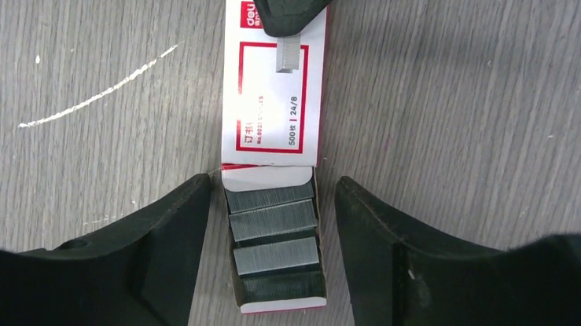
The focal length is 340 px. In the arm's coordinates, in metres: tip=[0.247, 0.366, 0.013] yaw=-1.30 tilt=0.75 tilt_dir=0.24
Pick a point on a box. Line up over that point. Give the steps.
Box: at (270, 97)
Going straight down, the gripper lands at: (270, 182)
Offset right in the image ≈ 0.000 m
Offset up in the image ≈ 0.037 m
Image right, in the arm's axes = (cos(yaw), sin(yaw)) = (cos(-1.30), sin(-1.30)) = (0.267, -0.964)
Image up, in the arm's axes = (-sin(yaw), cos(yaw)) = (0.964, 0.267)
Move = offset right × image right + offset up × image up = 0.000 × (0.267, -0.964) + 0.037 × (0.964, 0.267) = (0.036, 0.010) m
Goal = tip + move = (0.247, 0.366) + (0.036, 0.010) = (0.283, 0.376) m
Length of the move = √(0.036² + 0.010²) = 0.037 m
Lined up before moving (within 0.02 m)? 0.037 ≥ 0.02, so no
